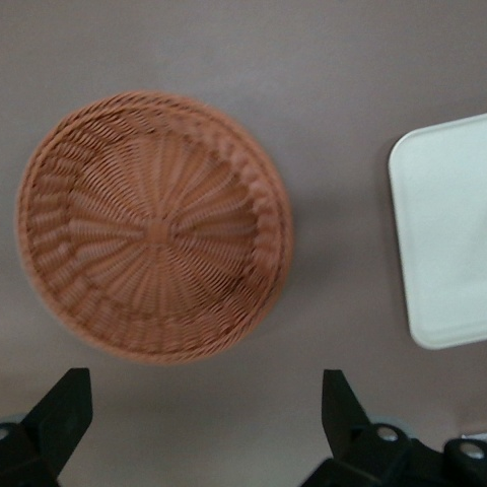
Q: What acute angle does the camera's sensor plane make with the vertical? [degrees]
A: 76
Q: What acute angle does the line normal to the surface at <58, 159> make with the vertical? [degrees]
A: 58
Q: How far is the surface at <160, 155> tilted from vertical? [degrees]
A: 87
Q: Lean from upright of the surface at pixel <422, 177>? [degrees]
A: 89
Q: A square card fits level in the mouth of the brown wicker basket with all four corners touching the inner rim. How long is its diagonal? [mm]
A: 272
